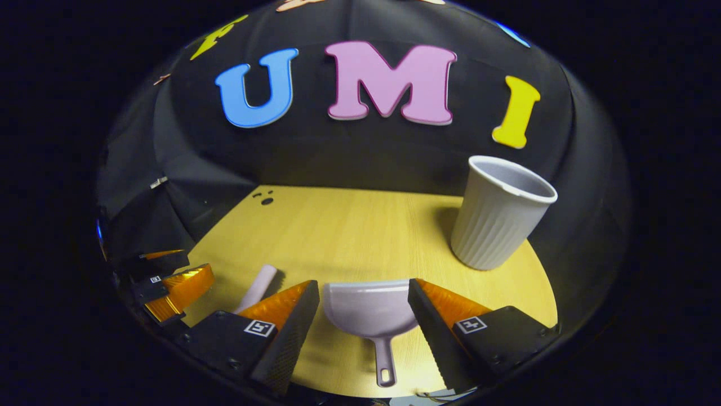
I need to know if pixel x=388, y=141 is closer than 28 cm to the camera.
no
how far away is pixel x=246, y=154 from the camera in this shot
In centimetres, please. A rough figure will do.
50 cm from the camera.
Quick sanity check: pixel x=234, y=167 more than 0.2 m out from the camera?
yes
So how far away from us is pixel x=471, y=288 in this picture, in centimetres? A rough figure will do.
Roughly 30 cm.
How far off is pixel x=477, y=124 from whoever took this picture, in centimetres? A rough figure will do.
Depth: 34 cm.
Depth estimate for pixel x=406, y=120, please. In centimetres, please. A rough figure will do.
Close to 38 cm.
